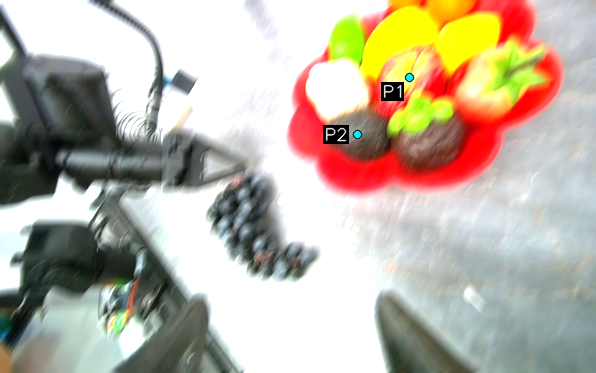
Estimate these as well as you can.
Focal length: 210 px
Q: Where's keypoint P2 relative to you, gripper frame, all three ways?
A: right by 7.4cm; up by 3.3cm; forward by 16.0cm
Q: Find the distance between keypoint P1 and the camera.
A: roughly 20.3cm
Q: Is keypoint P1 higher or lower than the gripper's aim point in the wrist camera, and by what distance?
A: up by 8.4cm
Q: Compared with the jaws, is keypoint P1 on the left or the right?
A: right
